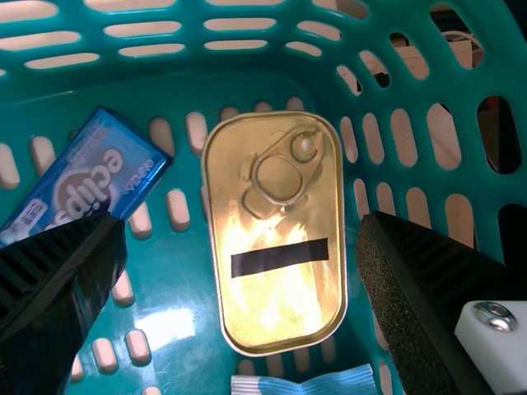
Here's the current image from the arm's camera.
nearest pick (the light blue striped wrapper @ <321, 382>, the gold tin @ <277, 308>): the gold tin
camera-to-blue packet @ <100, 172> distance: 13.9 centimeters
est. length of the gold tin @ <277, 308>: 10.2 centimeters
